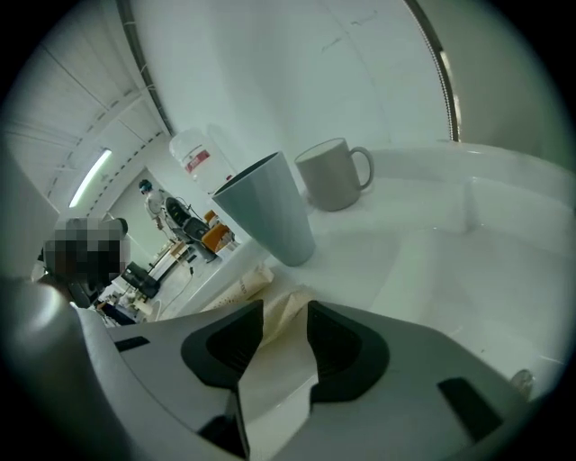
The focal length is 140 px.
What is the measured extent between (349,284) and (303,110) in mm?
347

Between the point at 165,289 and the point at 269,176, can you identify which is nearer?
the point at 269,176

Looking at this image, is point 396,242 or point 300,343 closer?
point 300,343

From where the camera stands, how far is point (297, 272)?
0.162 meters

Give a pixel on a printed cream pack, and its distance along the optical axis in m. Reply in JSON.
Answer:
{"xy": [237, 291], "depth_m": 0.161}

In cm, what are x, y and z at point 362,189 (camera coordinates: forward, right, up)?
(18.6, 11.5, 6.6)

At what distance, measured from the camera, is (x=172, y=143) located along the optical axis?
638 mm

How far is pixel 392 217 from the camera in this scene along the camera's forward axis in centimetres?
14.1

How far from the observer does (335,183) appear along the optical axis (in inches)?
6.83

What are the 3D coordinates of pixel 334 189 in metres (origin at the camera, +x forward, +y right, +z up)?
(0.180, 0.067, 0.061)

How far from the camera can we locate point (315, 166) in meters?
0.164

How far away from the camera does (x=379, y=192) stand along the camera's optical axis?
18.1 cm

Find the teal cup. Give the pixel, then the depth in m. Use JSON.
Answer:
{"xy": [269, 221], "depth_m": 0.118}

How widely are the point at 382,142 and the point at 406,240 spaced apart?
185mm

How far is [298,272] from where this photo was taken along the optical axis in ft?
0.530

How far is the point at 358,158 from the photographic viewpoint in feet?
0.730

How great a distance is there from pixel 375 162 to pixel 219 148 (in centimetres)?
102.5

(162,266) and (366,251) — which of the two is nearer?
(366,251)

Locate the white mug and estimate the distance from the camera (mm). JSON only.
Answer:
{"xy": [333, 176], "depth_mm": 167}

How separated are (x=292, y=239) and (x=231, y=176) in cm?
97.6
